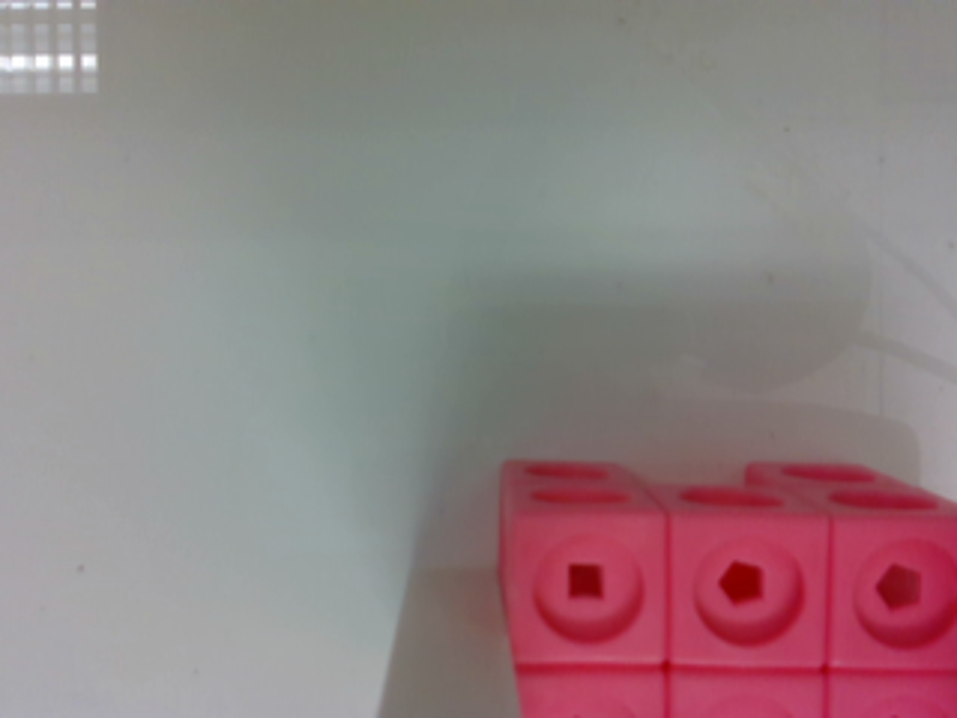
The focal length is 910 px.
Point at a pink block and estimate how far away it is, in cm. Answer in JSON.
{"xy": [749, 545], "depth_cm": 11.2}
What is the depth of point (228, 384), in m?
0.149
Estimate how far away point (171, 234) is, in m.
0.148
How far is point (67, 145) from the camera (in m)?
0.147
